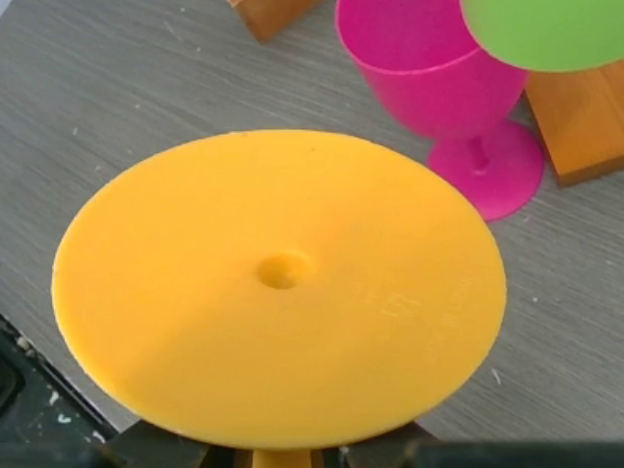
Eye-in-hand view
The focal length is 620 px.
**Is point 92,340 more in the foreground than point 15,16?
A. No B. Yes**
B

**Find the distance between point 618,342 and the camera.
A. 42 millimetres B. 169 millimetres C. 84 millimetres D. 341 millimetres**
D

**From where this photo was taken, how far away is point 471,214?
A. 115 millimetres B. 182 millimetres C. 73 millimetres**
A

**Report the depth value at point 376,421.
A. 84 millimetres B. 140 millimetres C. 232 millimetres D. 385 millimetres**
A

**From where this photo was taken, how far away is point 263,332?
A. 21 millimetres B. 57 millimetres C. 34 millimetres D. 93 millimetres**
D

